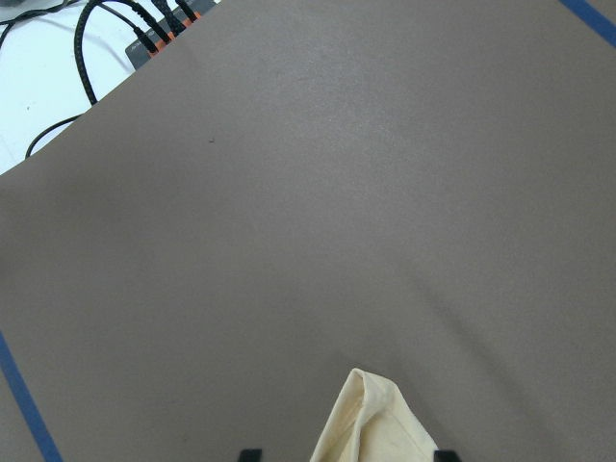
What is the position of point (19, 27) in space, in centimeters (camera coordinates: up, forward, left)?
(21.9, 48.0, 31.4)

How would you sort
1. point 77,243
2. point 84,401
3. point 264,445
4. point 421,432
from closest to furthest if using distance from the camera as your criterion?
point 421,432, point 264,445, point 84,401, point 77,243

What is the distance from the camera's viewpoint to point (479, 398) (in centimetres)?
22.0

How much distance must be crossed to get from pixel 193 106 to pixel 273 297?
0.137 m

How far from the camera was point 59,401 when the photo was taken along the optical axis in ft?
0.876

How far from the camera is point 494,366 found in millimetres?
222

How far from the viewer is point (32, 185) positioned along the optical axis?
0.303 metres

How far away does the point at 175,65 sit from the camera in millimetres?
301

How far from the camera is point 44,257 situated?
0.290 meters

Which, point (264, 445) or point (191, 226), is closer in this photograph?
point (264, 445)

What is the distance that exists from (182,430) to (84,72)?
25.6 cm

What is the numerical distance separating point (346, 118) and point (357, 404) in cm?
16.2

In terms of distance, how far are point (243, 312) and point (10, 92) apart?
15.51 inches

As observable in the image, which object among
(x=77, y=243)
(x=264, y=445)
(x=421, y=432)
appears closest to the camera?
(x=421, y=432)

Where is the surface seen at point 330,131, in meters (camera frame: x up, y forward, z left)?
(0.059, 0.269, -0.013)

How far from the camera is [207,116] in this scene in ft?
0.945

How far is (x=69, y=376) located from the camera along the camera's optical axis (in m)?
0.269

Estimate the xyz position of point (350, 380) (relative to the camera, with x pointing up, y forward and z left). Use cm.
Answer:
(-7.9, 23.2, -2.2)

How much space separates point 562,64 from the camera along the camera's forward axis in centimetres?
25.0

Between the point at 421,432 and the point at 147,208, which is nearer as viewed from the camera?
the point at 421,432

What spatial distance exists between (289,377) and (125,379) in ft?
0.326

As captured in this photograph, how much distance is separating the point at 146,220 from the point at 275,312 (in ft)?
0.337
